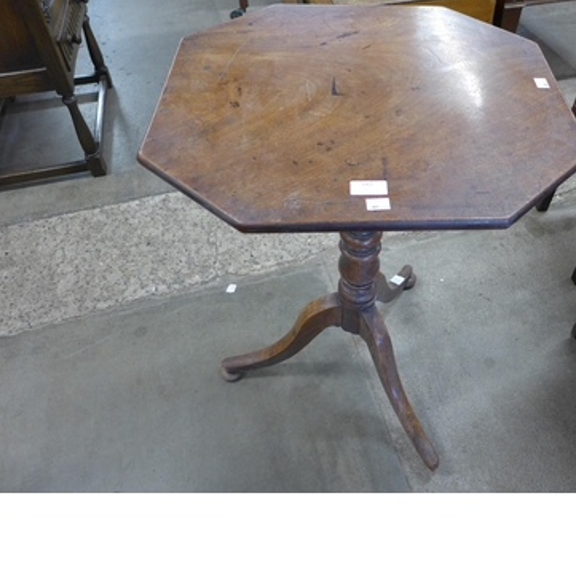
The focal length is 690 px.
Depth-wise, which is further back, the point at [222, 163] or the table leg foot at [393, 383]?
table leg foot at [393, 383]
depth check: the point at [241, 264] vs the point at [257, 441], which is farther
point at [241, 264]
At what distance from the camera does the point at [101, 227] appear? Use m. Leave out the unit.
1.57
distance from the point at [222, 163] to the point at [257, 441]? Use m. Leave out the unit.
0.57
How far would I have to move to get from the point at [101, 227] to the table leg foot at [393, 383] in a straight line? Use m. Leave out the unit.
0.80
